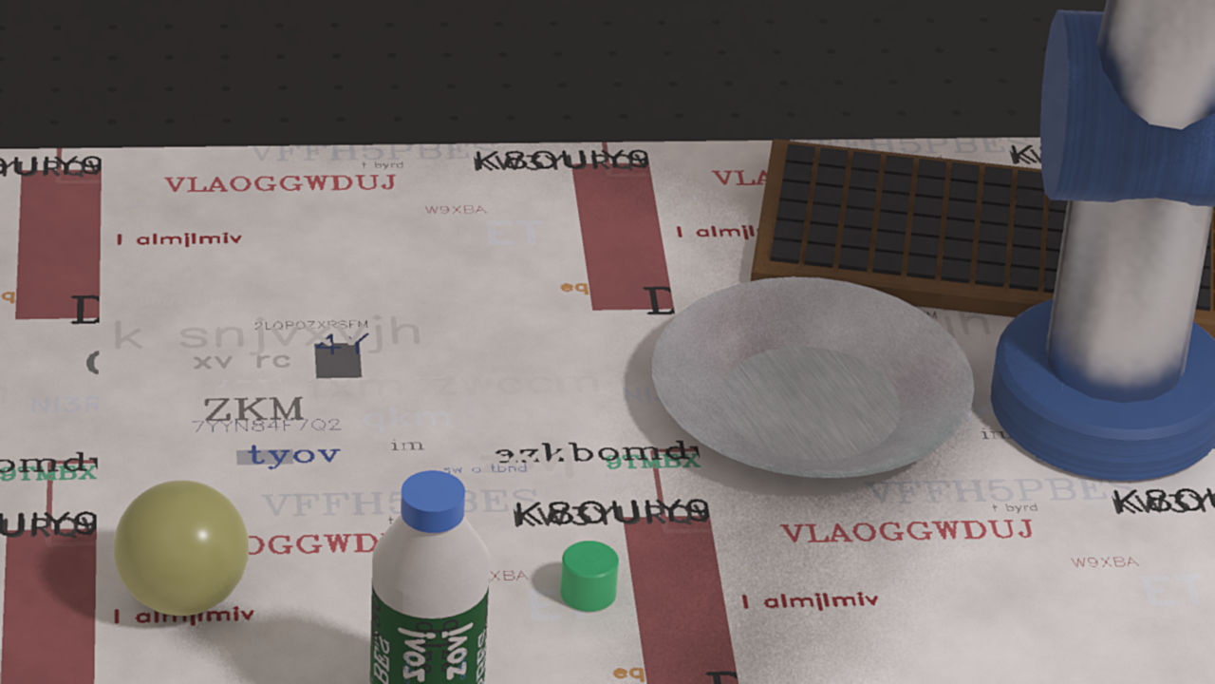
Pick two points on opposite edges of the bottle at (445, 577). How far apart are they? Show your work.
Actual size ≈ 5.4 cm
Edges: (372, 576), (488, 578)
Apparent size = √((488 - 372)² + (578 - 576)²) = 116 px
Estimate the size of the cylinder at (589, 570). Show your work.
Actual size ≈ 3.5 cm
Edges: (587, 611), (591, 541)
Apparent size = √((591 - 587)² + (611 - 541)²) = 70 px
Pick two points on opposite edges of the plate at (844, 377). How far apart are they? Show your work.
Actual size ≈ 17.1 cm
Edges: (652, 377), (972, 377)
Apparent size = 972 - 652 = 320 px
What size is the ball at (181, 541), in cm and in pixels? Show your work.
Actual size ≈ 6.6 cm
Edges: (181, 480), (181, 615)
Apparent size = 615 - 480 = 135 px
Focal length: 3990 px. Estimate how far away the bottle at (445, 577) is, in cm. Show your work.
Depth = focal length · actual size / apparent size = 3990 · 5.4 / 116 = 185.7 cm
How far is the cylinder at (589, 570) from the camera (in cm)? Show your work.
Depth = focal length · actual size / apparent size = 3990 · 3.5 / 70 = 199.5 cm
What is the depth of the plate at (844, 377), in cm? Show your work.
Depth = focal length · actual size / apparent size = 3990 · 17.1 / 320 = 213.2 cm
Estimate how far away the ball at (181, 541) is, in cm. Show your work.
Depth = focal length · actual size / apparent size = 3990 · 6.6 / 135 = 195.1 cm
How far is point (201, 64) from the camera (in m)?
3.97
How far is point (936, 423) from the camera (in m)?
2.11
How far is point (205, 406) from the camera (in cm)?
211.2
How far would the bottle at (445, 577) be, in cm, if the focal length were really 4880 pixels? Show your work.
Depth = focal length · actual size / apparent size = 4880 · 5.4 / 116 = 227.2 cm
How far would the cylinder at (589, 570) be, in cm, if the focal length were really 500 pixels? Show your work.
Depth = focal length · actual size / apparent size = 500 · 3.5 / 70 = 25.0 cm
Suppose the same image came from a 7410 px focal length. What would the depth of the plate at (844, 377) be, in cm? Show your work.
Depth = focal length · actual size / apparent size = 7410 · 17.1 / 320 = 396.0 cm
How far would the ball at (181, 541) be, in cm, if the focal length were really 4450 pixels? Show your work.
Depth = focal length · actual size / apparent size = 4450 · 6.6 / 135 = 217.6 cm
